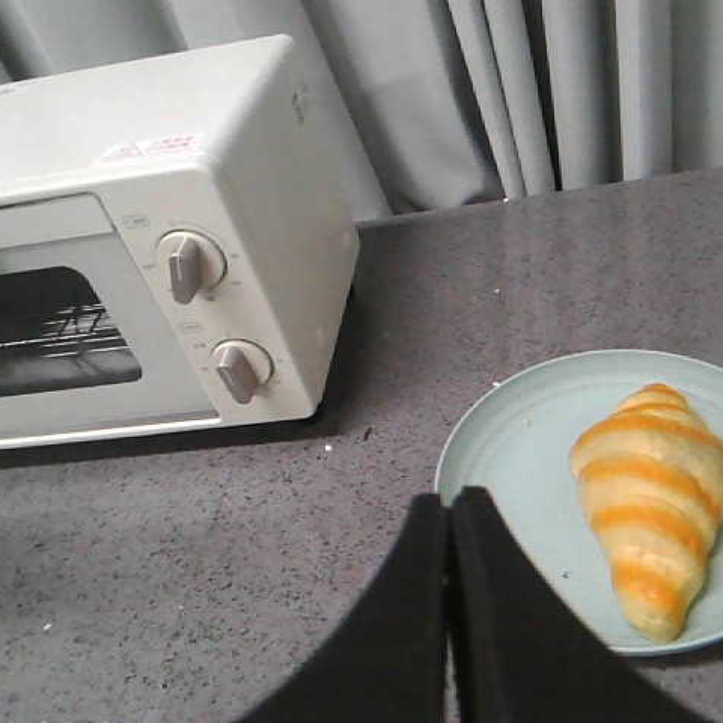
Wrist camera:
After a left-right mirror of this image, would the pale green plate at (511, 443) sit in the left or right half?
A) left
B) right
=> A
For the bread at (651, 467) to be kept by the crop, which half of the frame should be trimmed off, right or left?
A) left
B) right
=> A
